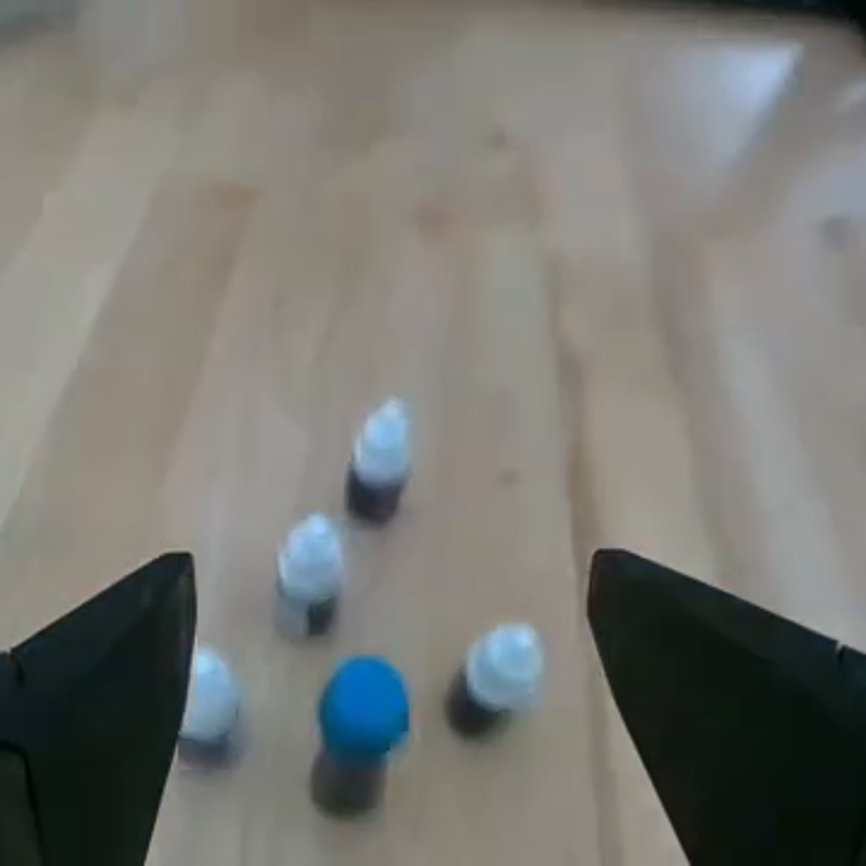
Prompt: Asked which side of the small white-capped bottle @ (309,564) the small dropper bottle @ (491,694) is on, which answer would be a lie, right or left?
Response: left

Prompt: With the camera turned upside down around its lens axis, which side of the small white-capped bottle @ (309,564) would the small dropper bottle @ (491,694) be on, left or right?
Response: left

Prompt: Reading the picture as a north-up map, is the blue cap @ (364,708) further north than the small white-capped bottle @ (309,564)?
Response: no

